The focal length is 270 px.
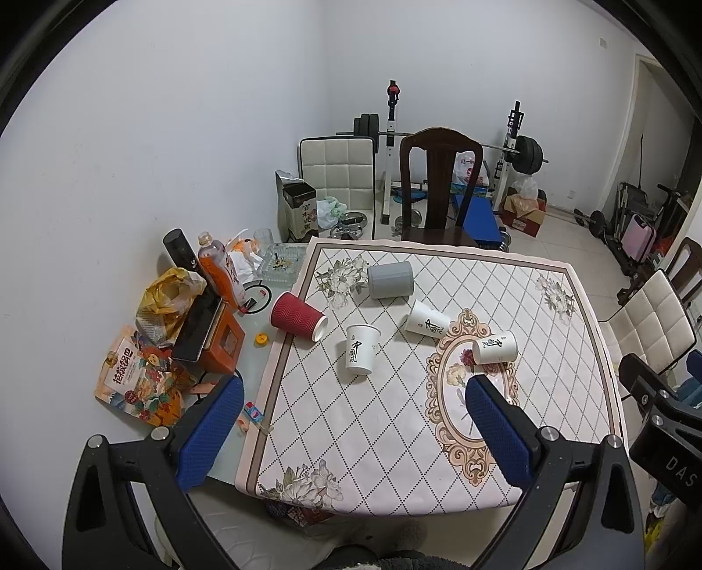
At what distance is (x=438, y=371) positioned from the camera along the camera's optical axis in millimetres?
537

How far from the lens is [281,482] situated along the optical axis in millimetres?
400

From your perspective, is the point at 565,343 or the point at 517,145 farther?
the point at 517,145

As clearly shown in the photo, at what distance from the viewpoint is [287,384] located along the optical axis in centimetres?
53.3

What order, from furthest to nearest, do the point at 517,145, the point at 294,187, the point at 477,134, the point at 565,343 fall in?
the point at 477,134, the point at 517,145, the point at 294,187, the point at 565,343

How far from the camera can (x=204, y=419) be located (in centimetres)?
8.1

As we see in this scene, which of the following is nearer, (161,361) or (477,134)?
(161,361)

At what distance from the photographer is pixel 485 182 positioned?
1862 millimetres

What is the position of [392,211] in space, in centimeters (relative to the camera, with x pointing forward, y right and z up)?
(220.3, 34.2, 73.3)

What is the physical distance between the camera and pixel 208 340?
1.531 feet

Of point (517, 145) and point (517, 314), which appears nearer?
point (517, 314)

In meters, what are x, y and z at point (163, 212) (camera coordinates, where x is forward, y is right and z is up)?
(0.493, -0.441, 0.198)

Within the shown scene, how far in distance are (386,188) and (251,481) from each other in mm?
2259

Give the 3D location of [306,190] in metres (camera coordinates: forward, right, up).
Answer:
(1.127, -0.208, 0.481)

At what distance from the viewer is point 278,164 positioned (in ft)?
3.59

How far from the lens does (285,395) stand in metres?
0.52

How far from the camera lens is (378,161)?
2108 millimetres

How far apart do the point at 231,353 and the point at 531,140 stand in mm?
2349

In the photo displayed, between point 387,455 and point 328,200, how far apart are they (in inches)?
48.08

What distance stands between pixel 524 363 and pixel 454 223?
111.0cm

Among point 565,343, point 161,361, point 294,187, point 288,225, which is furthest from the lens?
point 288,225

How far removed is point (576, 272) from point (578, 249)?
412 mm

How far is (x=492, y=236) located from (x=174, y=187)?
1.76 meters
